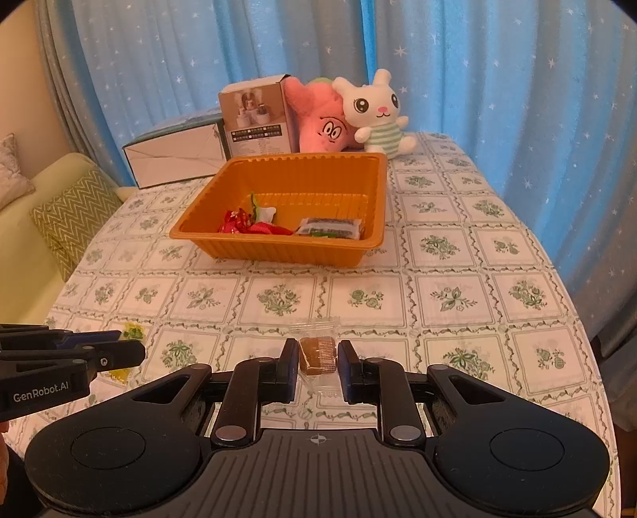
How far off is the spot at pixel (x=84, y=405) from whoever took this picture?
Options: 21 inches | 10 inches | 15 inches | 7 inches
10 inches
Quick one: depth of the spot at pixel (x=476, y=359)?
Options: 5 inches | 10 inches
10 inches
i need the depth for the spot at pixel (x=554, y=206)
Options: 9 inches | 15 inches | 27 inches | 46 inches
27 inches
Out of the spot at pixel (x=323, y=269) and the spot at pixel (x=307, y=114), which is closer in?
Options: the spot at pixel (x=323, y=269) | the spot at pixel (x=307, y=114)
the spot at pixel (x=323, y=269)
